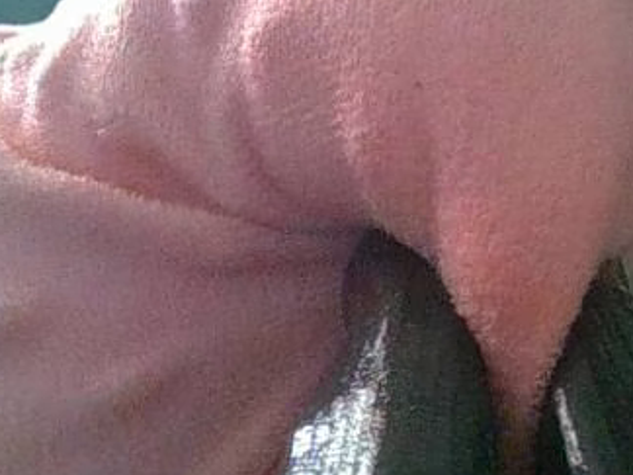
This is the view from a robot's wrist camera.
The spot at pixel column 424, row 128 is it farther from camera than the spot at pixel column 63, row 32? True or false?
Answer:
false
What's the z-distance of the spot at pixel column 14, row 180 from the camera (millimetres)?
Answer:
114
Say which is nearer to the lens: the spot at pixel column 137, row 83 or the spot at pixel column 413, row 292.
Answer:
spot at pixel column 413, row 292
